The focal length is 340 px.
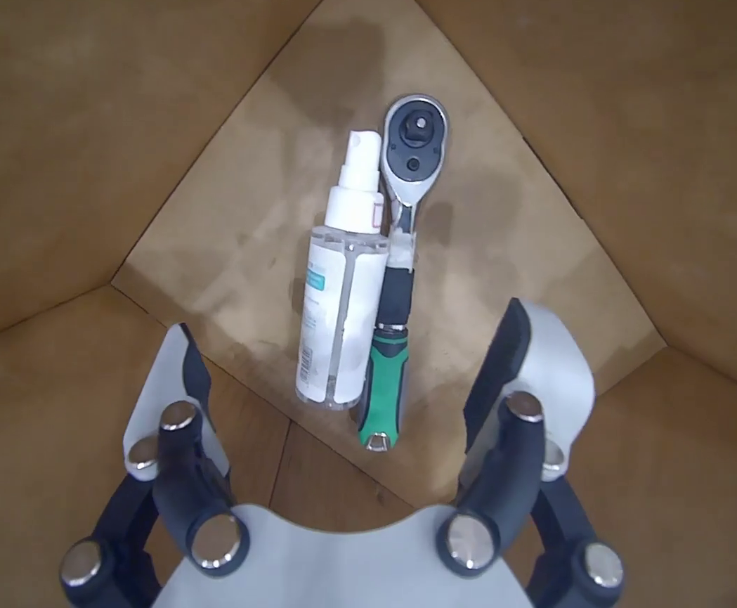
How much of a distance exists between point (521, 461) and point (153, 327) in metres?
0.203

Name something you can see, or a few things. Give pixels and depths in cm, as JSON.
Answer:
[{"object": "spray bottle", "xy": [334, 304], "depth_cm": 16.6}]

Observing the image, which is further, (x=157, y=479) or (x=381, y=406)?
(x=381, y=406)

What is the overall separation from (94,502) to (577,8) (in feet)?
0.733

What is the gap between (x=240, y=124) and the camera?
0.560 ft

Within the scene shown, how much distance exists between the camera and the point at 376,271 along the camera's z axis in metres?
0.166

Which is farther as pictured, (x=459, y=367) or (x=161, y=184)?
(x=459, y=367)

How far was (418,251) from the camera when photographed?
19.7 cm

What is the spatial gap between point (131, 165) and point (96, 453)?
0.113 m

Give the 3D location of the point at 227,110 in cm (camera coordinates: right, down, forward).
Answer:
(-7.0, -9.5, 16.0)

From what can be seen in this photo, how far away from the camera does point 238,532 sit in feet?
0.187

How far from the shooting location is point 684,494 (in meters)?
0.174

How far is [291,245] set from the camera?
193mm

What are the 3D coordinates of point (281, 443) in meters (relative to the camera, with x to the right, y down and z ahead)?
(-0.054, 0.088, 0.215)

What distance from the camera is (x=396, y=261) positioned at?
18.4 cm

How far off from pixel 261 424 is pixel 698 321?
250mm

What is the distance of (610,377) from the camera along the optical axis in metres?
0.232

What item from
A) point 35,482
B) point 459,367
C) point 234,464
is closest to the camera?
point 35,482
